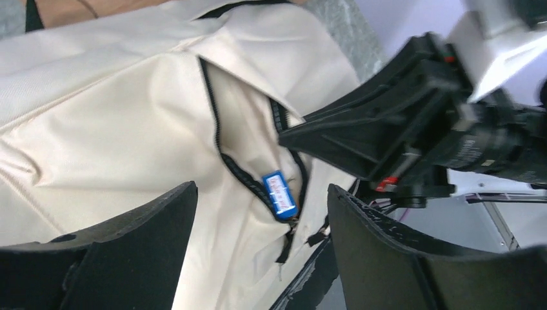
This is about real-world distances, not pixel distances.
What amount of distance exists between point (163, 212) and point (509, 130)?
21.4cm

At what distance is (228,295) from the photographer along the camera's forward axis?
26.2 centimetres

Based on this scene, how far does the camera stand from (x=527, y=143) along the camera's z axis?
0.601 ft

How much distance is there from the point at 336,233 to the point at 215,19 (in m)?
0.219

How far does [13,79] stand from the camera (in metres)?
0.189

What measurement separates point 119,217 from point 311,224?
266mm

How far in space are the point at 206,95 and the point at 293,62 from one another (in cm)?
11.5

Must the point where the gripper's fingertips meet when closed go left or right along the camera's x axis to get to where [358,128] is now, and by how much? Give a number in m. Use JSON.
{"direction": "right", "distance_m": 0.069}

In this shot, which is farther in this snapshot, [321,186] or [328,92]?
[321,186]

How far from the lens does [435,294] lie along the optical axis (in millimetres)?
56

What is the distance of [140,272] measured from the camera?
8.7 cm

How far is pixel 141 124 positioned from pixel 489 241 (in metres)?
0.829

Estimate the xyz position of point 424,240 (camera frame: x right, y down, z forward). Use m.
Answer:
(0.042, 0.023, 0.076)

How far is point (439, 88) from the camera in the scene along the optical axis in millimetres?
156

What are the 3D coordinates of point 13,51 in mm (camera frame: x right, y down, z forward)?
(-191, -77, 203)

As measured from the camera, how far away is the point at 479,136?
17.8 cm

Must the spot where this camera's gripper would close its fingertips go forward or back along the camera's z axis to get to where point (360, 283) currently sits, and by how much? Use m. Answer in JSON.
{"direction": "back", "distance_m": 0.057}

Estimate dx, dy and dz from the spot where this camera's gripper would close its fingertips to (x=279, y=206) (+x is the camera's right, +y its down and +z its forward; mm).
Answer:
(12, 23, 81)

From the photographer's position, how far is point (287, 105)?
214 mm

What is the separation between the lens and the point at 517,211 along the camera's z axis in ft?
2.512

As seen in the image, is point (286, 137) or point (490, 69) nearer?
point (490, 69)

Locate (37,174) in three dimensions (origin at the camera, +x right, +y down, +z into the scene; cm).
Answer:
(-16.4, 1.2, 19.1)

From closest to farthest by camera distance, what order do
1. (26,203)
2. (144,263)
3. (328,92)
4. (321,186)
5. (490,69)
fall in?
(144,263) → (490,69) → (26,203) → (328,92) → (321,186)

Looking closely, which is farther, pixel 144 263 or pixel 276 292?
pixel 276 292

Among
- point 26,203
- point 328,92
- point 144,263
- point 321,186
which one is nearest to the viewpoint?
point 144,263

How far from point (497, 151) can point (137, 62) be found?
263 mm

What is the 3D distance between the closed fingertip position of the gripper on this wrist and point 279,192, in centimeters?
8.4
